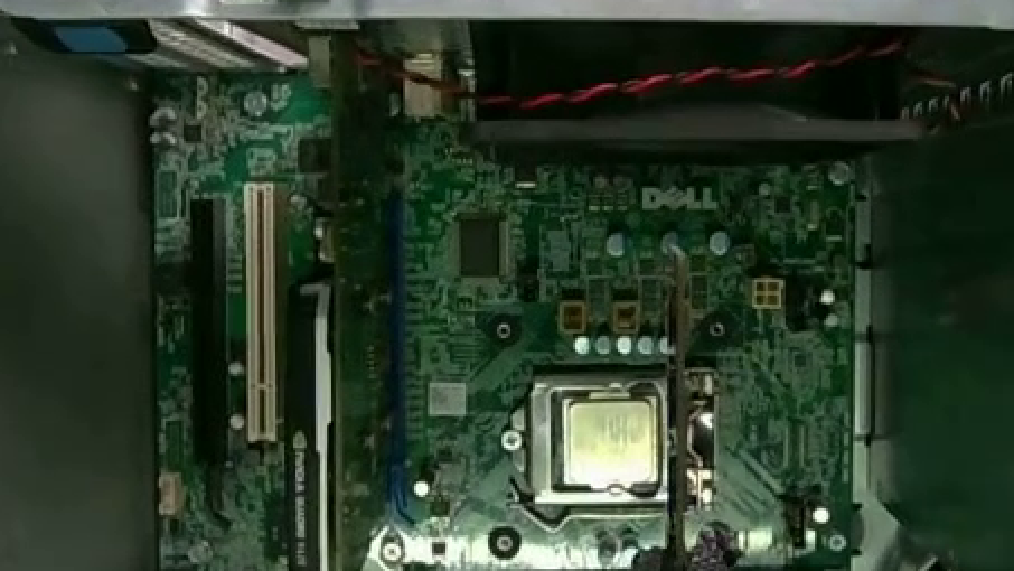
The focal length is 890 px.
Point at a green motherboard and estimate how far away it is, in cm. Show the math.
Pixel: (415, 328)
Edges: (157, 399), (851, 399)
Size in pixels = 851 − 157 = 694 px
Actual size ≈ 24.3 cm
Distance = focal length × actual size ÷ size in pixels = 890 × 24.3 ÷ 694 = 31.2 cm
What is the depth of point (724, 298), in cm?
31.4
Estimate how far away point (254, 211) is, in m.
0.292
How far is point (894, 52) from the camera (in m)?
0.169
